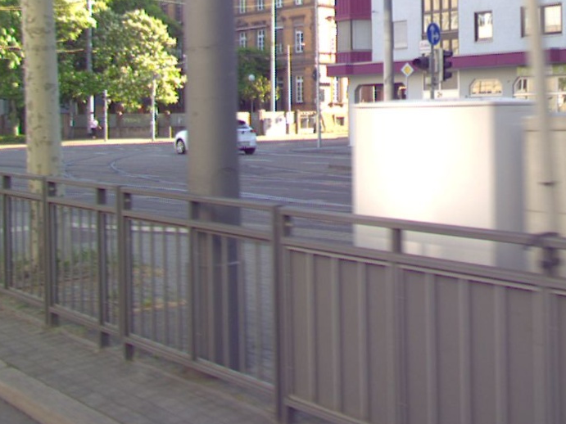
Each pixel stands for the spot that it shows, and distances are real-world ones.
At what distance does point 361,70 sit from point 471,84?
21.2 feet

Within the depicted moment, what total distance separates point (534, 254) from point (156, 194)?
12617mm

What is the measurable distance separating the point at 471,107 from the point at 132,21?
4747 centimetres

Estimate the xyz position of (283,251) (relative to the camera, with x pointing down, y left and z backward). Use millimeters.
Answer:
(447, -27, -9880)

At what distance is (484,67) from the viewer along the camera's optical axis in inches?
1245

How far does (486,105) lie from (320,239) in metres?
23.5

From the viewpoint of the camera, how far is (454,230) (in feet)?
39.4

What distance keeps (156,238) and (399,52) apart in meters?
26.5

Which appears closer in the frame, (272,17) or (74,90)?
(74,90)

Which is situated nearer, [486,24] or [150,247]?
[150,247]

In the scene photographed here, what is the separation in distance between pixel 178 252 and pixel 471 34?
85.3 ft

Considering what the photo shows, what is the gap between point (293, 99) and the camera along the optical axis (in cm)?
7232

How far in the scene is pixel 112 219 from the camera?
478 cm

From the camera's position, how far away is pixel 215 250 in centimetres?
1025

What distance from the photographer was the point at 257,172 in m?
29.2

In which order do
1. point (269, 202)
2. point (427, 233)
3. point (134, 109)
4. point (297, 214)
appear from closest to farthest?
1. point (427, 233)
2. point (297, 214)
3. point (269, 202)
4. point (134, 109)

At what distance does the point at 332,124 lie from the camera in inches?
2819

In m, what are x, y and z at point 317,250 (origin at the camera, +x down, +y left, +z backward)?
(0.43, -0.42, -9.93)

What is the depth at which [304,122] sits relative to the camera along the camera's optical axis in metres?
71.4

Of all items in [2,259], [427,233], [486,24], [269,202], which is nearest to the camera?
[2,259]

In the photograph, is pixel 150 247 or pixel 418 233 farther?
pixel 418 233

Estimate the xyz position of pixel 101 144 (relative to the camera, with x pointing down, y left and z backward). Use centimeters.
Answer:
(-503, 1323, -6342)

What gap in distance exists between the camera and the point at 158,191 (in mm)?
21366
